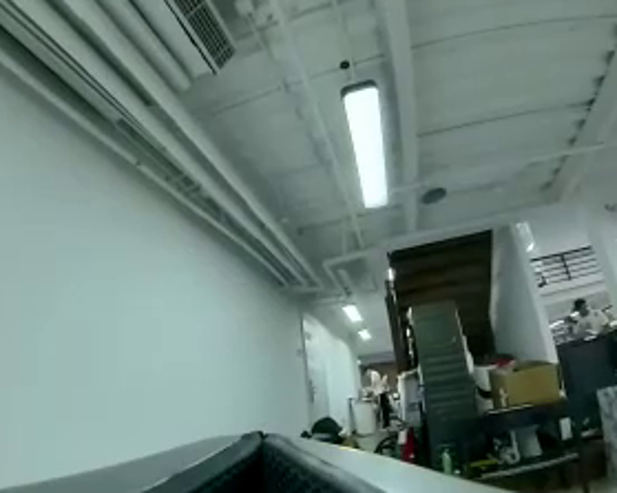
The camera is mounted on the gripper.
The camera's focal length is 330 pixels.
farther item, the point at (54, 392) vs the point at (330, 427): the point at (330, 427)
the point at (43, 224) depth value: 1.16 m
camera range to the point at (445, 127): 2.35 m
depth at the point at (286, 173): 2.64 m
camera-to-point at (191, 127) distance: 1.65 m
